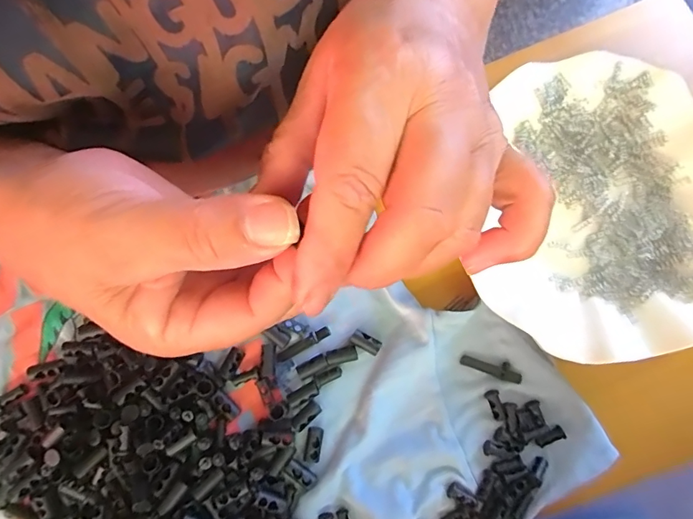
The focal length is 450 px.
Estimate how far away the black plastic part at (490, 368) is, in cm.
26.4
